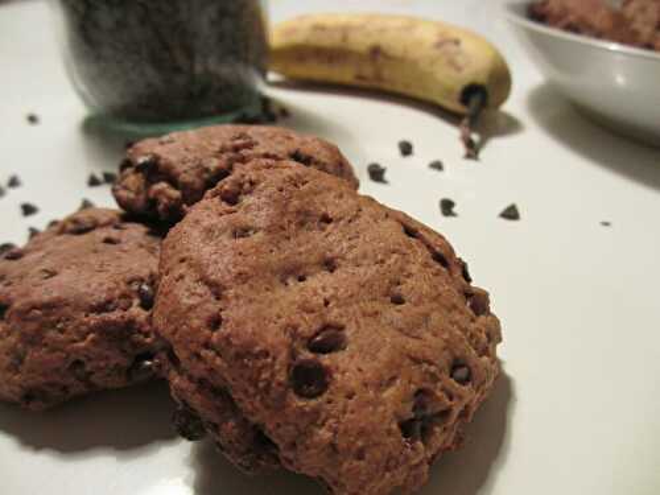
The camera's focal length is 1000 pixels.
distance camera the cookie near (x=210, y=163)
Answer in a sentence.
The camera is 12.1 inches from the cookie near (x=210, y=163).

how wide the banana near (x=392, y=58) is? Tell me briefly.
About 1.4 inches across.

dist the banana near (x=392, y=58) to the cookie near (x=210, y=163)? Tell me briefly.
~7.6 inches

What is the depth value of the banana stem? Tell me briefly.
Somewhere near 17.6 inches.

